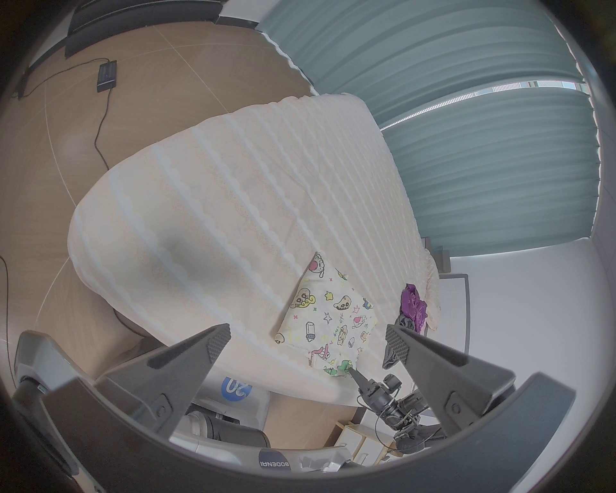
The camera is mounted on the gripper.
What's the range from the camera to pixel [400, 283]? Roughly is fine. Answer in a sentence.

Pixel [400, 283] is at a depth of 81 cm.

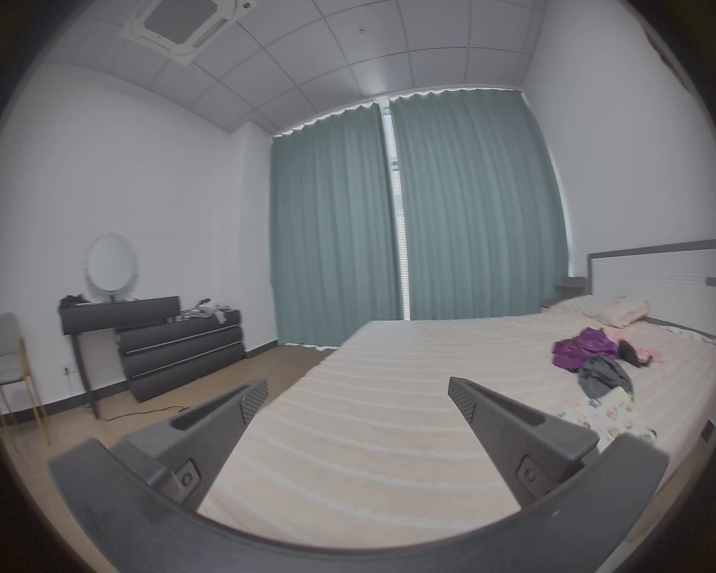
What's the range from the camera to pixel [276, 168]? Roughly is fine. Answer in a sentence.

Pixel [276, 168] is at a depth of 219 cm.

